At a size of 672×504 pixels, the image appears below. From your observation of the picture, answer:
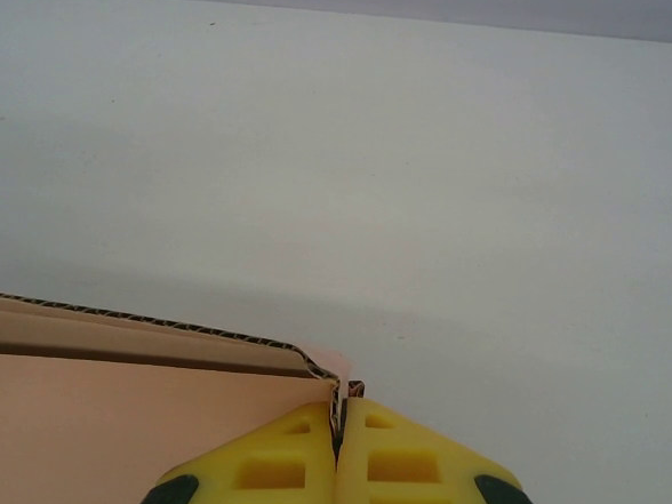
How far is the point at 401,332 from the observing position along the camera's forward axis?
22.8 centimetres

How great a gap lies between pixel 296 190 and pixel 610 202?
20.4 centimetres

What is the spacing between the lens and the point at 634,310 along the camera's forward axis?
237 millimetres

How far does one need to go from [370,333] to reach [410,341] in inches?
0.81

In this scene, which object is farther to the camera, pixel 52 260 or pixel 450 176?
pixel 450 176

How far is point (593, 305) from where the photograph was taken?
23.9 cm

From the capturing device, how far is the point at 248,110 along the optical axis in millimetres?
352

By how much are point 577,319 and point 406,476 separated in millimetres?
198

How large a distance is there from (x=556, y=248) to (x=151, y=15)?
447 millimetres

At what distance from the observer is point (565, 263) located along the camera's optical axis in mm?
257

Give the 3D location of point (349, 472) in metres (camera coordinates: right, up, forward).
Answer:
(0.002, -0.032, 0.065)

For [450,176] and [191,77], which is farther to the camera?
[191,77]

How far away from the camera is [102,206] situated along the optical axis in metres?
0.284

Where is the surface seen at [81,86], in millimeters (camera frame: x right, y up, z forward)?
(-215, 140, 374)

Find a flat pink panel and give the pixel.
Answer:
(124, 442)

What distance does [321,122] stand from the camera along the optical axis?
34.1 centimetres

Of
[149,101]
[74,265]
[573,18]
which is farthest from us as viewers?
[573,18]

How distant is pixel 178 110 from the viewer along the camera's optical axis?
0.352 m
